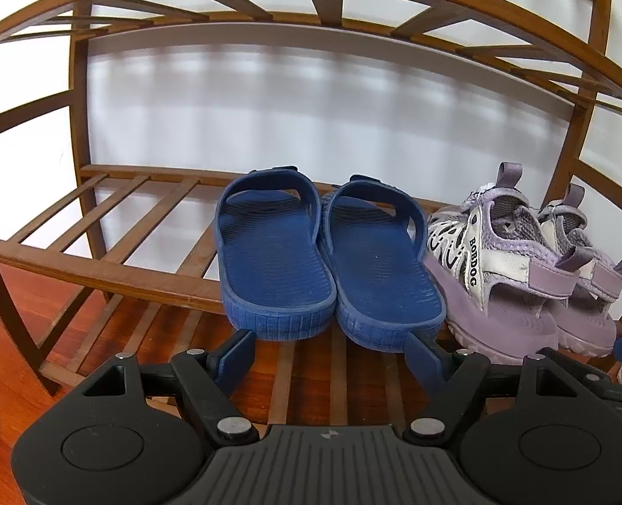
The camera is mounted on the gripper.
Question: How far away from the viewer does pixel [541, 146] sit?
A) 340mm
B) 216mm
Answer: A

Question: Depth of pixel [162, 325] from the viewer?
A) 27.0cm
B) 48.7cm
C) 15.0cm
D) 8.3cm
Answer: B

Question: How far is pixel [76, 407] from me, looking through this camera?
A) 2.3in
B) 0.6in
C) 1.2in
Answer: A

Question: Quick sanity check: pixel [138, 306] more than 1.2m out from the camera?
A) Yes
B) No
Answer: B

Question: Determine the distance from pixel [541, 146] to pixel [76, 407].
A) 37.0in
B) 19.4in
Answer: B

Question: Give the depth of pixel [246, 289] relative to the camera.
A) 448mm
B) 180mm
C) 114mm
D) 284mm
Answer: B

